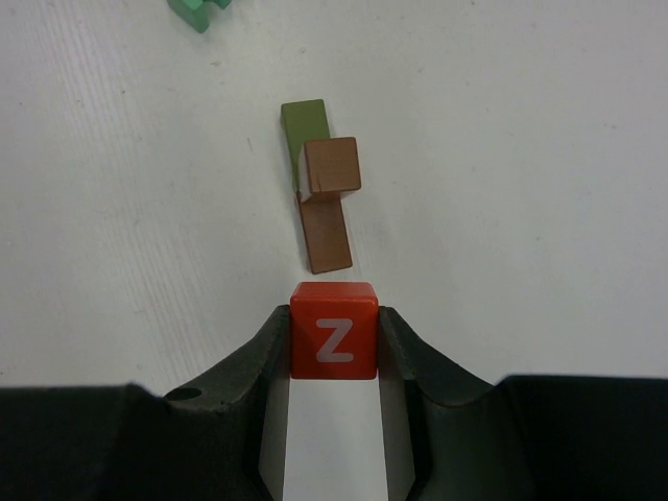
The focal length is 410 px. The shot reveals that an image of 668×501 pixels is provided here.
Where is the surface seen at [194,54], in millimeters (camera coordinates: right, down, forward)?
(-106, -145, 291)

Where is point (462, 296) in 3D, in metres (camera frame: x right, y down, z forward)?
(0.097, 0.032, 0.331)

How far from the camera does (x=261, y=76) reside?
0.985 feet

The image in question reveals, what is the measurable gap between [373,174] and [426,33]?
0.391 feet

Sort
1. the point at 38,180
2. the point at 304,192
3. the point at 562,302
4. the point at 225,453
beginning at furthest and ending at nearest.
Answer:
the point at 562,302 > the point at 38,180 > the point at 304,192 > the point at 225,453

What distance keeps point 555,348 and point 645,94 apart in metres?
0.24

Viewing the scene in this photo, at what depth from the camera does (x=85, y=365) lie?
0.932 feet

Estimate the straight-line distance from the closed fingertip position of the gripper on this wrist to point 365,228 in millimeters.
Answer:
173

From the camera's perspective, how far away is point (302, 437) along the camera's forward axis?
1.028 ft

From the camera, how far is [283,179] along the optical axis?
0.30m

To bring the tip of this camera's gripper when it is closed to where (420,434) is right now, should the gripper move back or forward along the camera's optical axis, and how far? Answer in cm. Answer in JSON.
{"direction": "back", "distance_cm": 7.8}

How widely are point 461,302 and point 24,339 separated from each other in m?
0.32

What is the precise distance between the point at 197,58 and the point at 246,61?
0.03m

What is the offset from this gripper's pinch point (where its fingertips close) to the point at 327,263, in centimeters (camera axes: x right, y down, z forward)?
(-0.9, -1.3, 13.5)

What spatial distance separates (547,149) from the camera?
34.0cm

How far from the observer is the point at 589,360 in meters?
0.35

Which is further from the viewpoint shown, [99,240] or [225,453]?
[99,240]

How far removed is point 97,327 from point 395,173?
24.3cm

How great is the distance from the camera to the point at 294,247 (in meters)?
0.31

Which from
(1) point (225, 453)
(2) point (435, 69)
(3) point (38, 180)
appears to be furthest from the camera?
(2) point (435, 69)

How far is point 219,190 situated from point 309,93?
9.9 cm

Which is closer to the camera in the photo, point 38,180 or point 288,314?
point 288,314

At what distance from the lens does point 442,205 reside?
326 mm

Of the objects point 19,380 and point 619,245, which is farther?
point 619,245

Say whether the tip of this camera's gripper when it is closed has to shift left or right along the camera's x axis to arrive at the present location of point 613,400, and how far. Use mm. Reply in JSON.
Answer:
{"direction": "right", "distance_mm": 24}

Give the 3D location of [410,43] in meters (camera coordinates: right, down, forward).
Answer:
(0.053, -0.166, 0.317)

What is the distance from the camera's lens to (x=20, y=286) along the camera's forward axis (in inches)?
10.81
